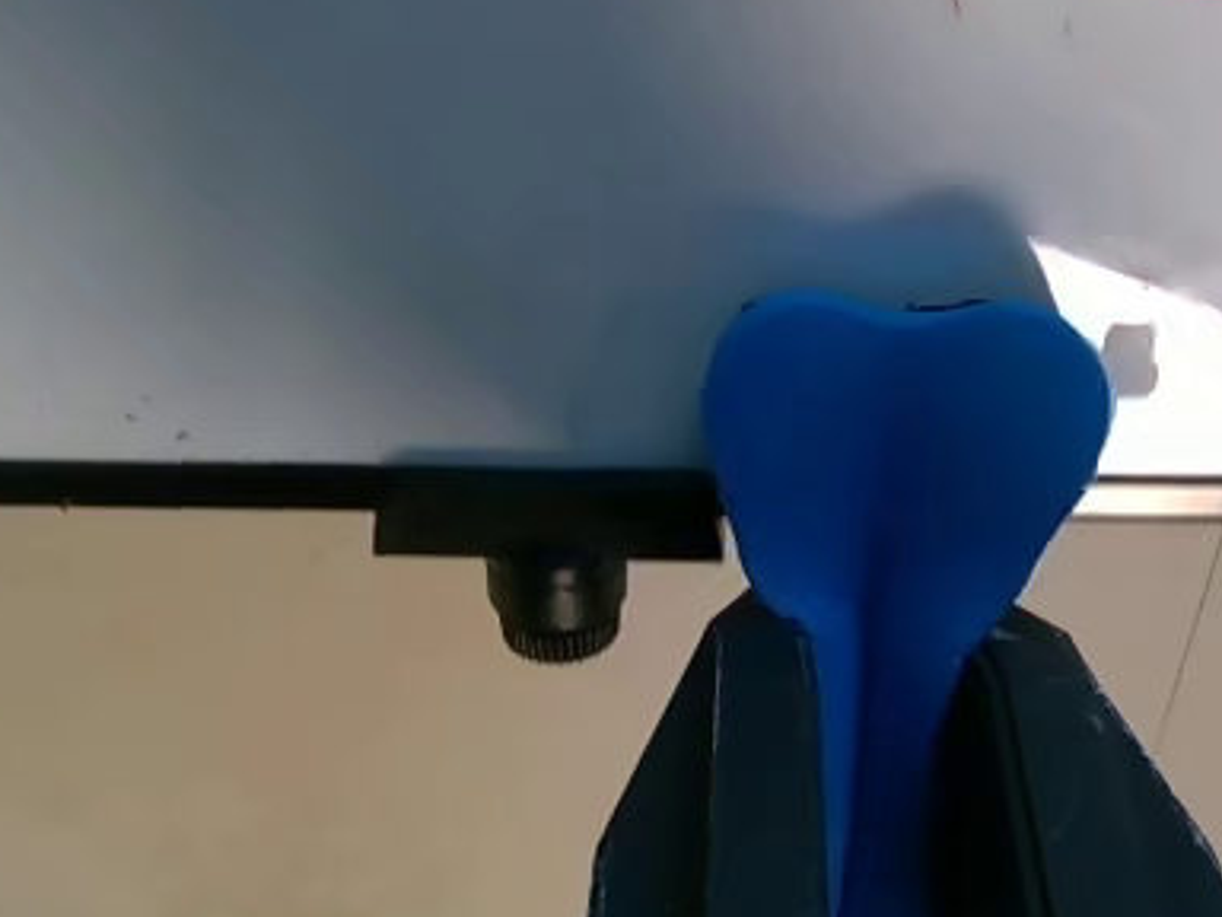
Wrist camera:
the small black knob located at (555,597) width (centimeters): 1.4
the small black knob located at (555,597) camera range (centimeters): 13.3
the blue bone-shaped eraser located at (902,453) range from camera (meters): 0.107
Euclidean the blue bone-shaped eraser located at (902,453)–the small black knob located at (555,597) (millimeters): 45
